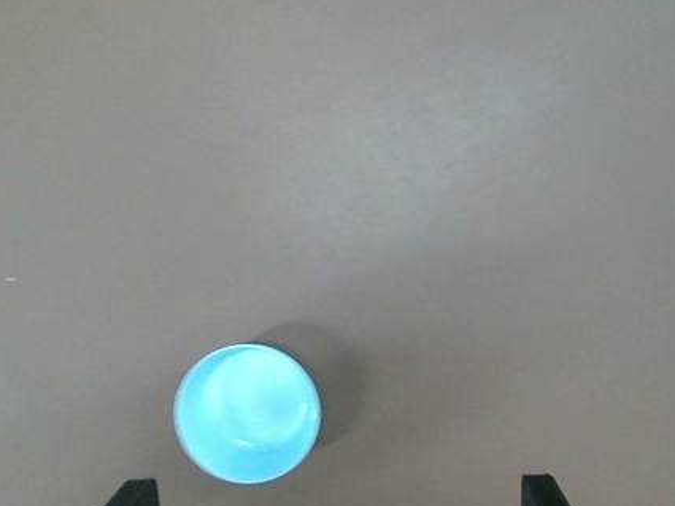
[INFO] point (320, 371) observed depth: 56.1 centimetres
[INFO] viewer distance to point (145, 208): 56.6 centimetres
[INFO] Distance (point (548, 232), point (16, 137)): 48.6 centimetres
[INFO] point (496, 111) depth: 54.2 centimetres
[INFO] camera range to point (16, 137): 57.1 centimetres
